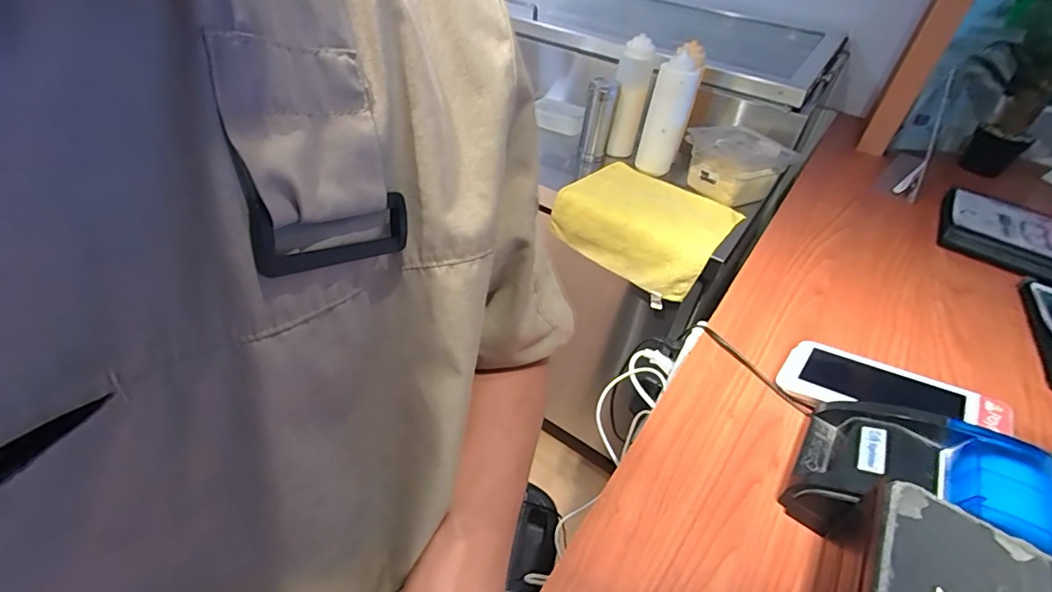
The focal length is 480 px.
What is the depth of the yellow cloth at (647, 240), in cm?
89.8
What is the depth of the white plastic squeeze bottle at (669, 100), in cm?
92.4
